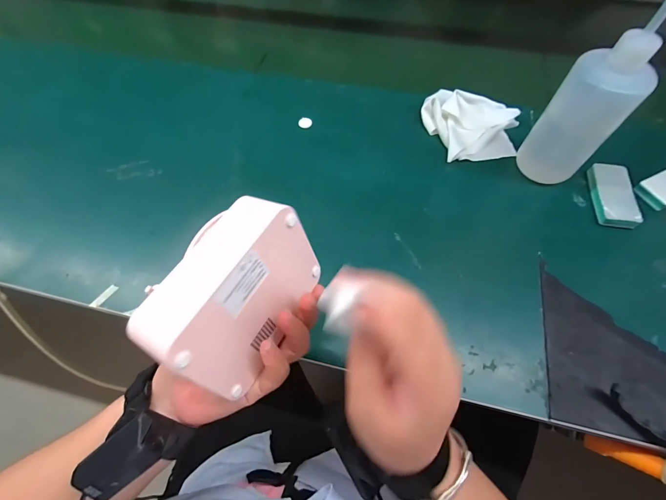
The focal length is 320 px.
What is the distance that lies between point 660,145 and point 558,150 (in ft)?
0.65

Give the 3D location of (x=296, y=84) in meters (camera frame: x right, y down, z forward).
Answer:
(-0.063, -0.281, 0.551)

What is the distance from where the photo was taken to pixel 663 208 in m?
0.41

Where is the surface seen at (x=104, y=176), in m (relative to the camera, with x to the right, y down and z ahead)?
(-0.323, -0.104, 0.457)

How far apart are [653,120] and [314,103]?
20.82 inches

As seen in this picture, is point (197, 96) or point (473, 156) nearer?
point (473, 156)

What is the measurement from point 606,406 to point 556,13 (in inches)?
29.71

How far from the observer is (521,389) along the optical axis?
1.062ft

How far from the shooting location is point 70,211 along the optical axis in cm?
43.6

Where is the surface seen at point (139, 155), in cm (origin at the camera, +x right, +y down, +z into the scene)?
(-28.6, -14.0, 47.9)

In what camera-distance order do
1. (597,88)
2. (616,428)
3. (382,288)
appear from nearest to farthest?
(382,288)
(616,428)
(597,88)

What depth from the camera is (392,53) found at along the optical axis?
82.7cm

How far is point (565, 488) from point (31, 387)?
6.264ft

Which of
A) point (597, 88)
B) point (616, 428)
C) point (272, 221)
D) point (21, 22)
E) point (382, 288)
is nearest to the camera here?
point (382, 288)

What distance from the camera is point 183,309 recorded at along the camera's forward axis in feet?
0.62

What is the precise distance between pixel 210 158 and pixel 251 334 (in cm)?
33.2

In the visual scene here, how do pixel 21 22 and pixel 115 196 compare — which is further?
pixel 21 22

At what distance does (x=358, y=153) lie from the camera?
478 millimetres

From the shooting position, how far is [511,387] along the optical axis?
1.066ft

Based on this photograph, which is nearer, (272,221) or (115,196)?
(272,221)

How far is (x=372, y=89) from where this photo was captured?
1.826ft

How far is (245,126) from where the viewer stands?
50.3 centimetres

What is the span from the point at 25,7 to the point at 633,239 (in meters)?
1.76
